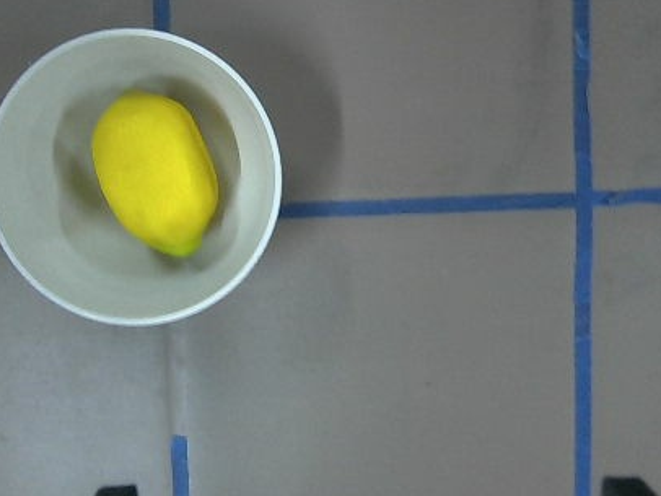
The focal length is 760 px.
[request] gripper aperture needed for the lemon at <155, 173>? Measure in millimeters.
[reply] 58 mm.
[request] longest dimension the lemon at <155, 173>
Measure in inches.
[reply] 3.7 in.
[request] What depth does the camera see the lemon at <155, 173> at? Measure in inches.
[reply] 15.6 in.
